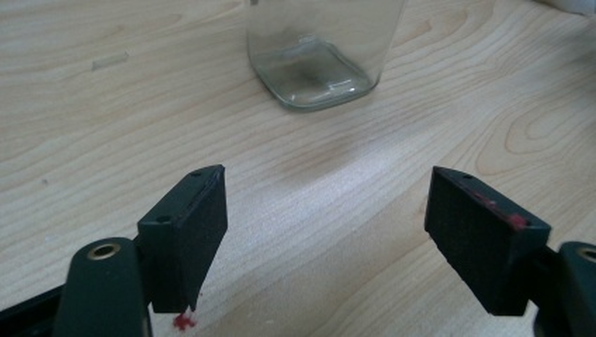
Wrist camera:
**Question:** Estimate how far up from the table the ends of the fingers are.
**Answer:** 29 mm

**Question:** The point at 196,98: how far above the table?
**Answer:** 0 mm

